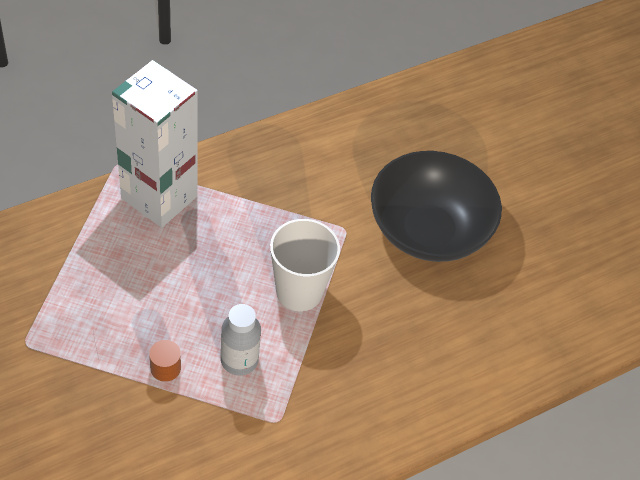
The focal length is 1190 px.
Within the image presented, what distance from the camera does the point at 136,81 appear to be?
4.451 ft

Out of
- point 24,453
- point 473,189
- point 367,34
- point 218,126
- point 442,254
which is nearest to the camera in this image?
point 24,453

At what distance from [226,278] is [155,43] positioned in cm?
147.8

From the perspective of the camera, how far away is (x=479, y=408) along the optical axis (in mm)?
1383

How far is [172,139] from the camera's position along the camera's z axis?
1.38m

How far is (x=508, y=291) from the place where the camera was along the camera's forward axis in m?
1.48

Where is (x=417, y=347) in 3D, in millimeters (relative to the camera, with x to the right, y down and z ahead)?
(117, 129, 1423)

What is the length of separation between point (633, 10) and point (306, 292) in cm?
75.5

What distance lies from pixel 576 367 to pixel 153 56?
1.64 meters

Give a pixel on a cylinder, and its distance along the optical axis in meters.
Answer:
(165, 360), 1.343 meters

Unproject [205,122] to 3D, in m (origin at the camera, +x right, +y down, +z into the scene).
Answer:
(-0.259, -0.266, 2.686)

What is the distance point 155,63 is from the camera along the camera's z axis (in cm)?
137.5

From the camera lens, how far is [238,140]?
1.58 m

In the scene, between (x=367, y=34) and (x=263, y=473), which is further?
(x=367, y=34)

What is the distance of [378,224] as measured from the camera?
146.3cm

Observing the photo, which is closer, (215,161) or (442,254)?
(442,254)

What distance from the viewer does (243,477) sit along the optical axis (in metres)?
1.31

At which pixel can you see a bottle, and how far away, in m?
(240, 340), 1.320 m

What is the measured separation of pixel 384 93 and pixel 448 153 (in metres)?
0.17
